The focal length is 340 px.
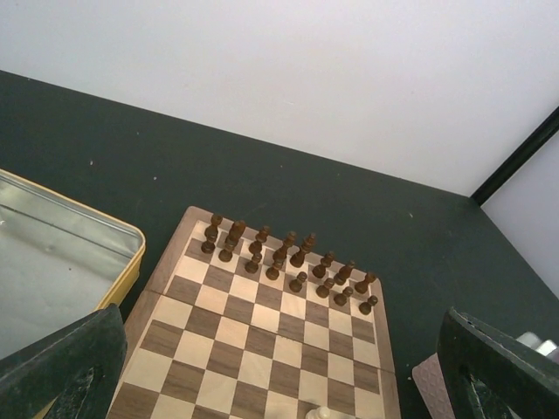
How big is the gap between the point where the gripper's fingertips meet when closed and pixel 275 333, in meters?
0.28

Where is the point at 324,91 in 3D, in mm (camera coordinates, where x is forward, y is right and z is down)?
(689, 89, -244)

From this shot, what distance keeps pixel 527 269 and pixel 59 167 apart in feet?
2.99

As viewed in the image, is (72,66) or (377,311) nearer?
(377,311)

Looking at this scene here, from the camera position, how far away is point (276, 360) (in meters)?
0.34

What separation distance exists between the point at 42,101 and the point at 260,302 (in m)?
0.47

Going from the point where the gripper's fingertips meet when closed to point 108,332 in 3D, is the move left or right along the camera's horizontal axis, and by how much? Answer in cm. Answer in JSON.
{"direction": "left", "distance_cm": 4.5}

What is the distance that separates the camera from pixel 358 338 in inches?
15.73

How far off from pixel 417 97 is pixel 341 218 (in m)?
0.34

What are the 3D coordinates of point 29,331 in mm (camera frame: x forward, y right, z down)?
(294, -219, 103)

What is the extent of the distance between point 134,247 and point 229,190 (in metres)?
0.21

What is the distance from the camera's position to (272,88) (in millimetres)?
669

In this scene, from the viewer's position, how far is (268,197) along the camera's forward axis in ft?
1.88

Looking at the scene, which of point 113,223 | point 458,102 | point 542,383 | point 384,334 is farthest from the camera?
point 458,102

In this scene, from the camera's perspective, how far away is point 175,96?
64.7 centimetres

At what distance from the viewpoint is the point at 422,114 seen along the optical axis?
765 millimetres

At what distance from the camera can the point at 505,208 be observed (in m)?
0.91

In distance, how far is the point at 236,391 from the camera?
0.30m

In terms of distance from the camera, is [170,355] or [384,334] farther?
[384,334]

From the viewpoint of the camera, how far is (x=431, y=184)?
3.036 feet

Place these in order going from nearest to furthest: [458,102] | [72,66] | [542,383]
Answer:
[542,383] < [72,66] < [458,102]

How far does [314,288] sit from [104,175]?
1.052 ft

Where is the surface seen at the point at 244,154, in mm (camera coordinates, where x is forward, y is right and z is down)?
(641, -66, -107)

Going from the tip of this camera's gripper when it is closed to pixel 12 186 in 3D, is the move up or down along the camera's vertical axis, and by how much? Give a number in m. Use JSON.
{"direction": "up", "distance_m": 0.059}

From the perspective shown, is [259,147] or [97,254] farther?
[259,147]

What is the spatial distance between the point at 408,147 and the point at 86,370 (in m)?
0.85

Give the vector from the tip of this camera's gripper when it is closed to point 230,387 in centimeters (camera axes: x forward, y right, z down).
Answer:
(20.8, -4.6, 12.3)
